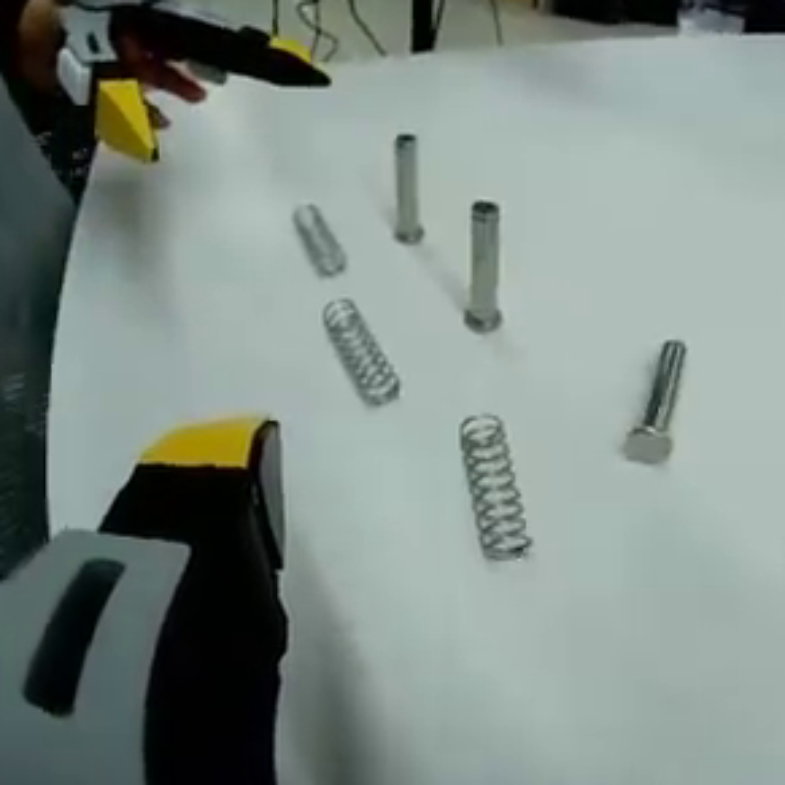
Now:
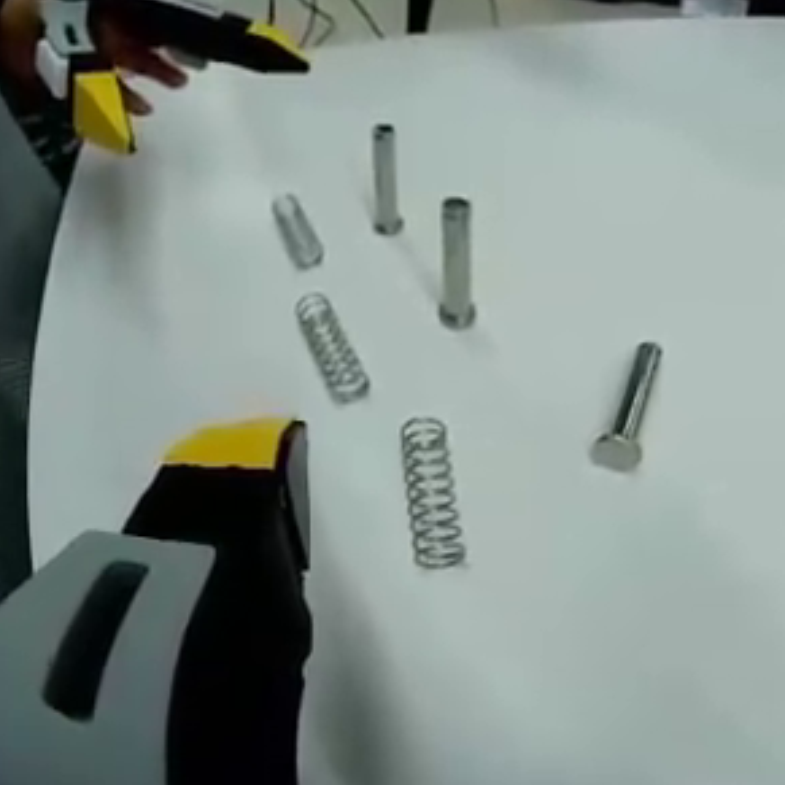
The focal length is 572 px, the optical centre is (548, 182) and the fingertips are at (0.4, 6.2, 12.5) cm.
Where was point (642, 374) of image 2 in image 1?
[669, 370]
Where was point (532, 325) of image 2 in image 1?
[557, 326]
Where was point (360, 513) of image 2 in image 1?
[396, 512]
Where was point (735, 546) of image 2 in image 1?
[762, 537]
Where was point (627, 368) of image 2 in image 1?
[653, 364]
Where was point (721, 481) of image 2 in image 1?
[747, 474]
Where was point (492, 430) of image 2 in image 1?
[526, 428]
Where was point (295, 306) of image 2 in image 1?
[322, 311]
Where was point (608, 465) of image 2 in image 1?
[638, 458]
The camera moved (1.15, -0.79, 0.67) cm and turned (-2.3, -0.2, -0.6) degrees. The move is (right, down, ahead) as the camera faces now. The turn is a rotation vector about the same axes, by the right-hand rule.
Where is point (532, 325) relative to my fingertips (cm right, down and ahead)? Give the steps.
Match in image 1: (557, 326)
Lens distortion: small
With the camera's turn undone = (557, 326) rotated by (2.3, 0.2, 0.6) degrees = (558, 302)
Parallax in x = 558 - 532 = 26 px
Pixels from centre = 558 - 548 = 10 px
Depth = (focal length * move right - pixels from centre * move ahead) / parallax = (572 * 1.15 - 10 * 0.67) / 26 = (657.8 - 6.7) / 26 = 651.1 / 26 = 25.0 cm
Right of the camera ≈ -0.7 cm
Down from the camera ≈ 6.4 cm
From the fingertips = (right, down, depth) - fingertips = (-0.7, 6.4, 25.0) - (0.4, 6.2, 12.5) = (-1.1, 0.2, 12.5) cm
Would closing now pinch that exact spot? no
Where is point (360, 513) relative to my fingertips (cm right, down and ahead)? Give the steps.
Match in image 1: (396, 512)
Lens distortion: too large to triangulate
Depth ≈ 15.5 cm
Right of the camera ≈ -6.1 cm
Down from the camera ≈ 10.7 cm
From the fingertips = (right, down, depth) - fingertips = (-6.1, 10.7, 15.5) - (0.4, 6.2, 12.5) = (-6.5, 4.5, 3.0) cm
Would closing now pinch that exact spot? no
